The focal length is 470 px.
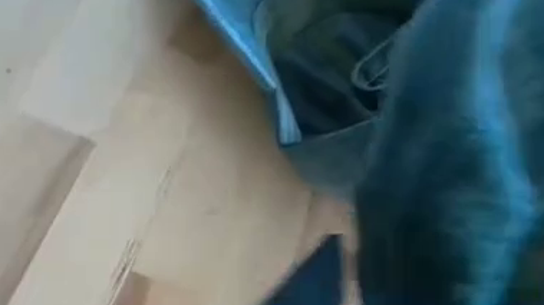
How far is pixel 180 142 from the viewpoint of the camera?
272 millimetres

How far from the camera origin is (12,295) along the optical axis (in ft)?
0.748

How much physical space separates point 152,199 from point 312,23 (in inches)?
6.20

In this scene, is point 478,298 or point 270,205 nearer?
point 478,298

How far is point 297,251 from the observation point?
0.882 ft

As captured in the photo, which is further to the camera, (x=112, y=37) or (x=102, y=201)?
(x=112, y=37)

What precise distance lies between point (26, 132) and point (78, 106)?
0.091 ft

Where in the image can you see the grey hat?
[508,159]

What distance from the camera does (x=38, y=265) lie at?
0.770 feet

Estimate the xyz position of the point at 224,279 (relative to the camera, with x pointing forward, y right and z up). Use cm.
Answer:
(25.4, -2.5, -6.9)

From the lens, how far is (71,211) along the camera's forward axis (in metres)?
0.246

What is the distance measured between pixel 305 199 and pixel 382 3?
0.501ft

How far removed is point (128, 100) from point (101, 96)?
1.4cm

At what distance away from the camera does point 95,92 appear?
0.268m

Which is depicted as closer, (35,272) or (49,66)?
(35,272)

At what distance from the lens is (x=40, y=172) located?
0.248m

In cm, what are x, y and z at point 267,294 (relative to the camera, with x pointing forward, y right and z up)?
(25.7, -0.2, -7.9)

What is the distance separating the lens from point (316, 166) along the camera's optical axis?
0.739 feet
